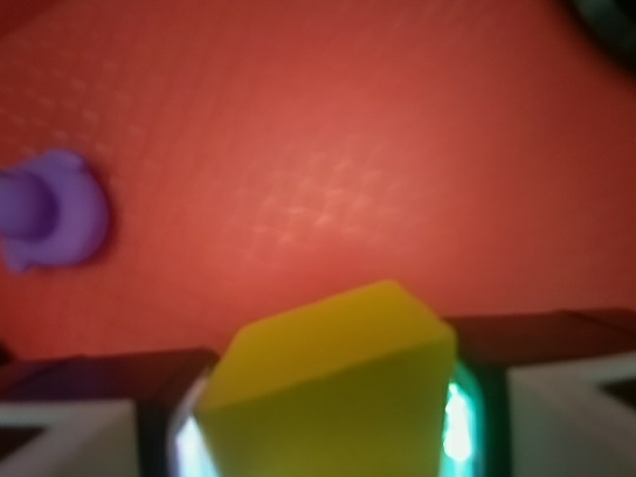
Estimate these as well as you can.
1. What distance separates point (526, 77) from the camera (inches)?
around 4.4 in
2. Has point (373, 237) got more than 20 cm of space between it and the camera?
nope
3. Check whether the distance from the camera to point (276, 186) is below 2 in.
nope
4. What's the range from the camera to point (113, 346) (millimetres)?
around 113 mm
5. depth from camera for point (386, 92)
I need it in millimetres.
around 112 mm
